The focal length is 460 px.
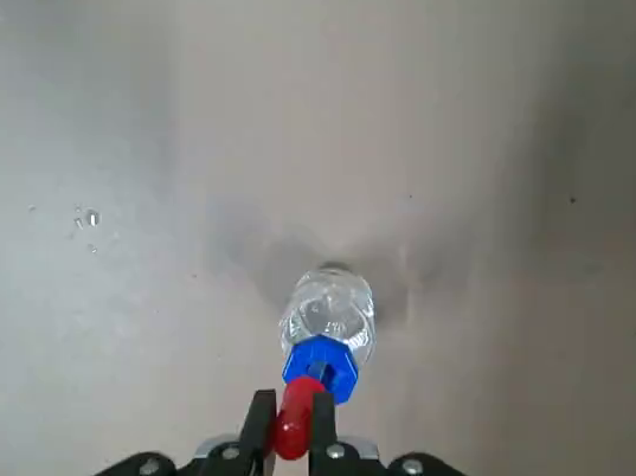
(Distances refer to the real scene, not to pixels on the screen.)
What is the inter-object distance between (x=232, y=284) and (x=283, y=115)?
0.121 metres

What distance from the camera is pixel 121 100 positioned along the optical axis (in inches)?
12.05

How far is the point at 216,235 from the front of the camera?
31.7 centimetres

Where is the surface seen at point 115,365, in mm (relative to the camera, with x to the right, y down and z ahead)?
(-154, 97, 345)

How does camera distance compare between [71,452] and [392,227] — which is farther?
[71,452]

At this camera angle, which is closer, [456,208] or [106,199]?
[456,208]

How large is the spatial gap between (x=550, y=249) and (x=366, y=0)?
0.195m

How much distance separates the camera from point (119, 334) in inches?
13.35

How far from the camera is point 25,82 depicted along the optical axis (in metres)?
0.310

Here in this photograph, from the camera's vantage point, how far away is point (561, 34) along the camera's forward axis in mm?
273

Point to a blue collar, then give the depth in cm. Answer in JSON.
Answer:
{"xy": [322, 367], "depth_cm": 21.3}

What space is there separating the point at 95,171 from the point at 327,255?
170mm

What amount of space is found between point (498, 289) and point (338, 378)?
146mm

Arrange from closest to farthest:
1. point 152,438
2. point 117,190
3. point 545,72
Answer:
point 545,72, point 117,190, point 152,438

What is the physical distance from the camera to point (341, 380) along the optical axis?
21.6cm

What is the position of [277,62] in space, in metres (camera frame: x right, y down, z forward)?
(-0.025, -0.110, 0.291)

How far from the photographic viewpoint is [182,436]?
1.151ft

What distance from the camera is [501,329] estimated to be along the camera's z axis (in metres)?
0.310
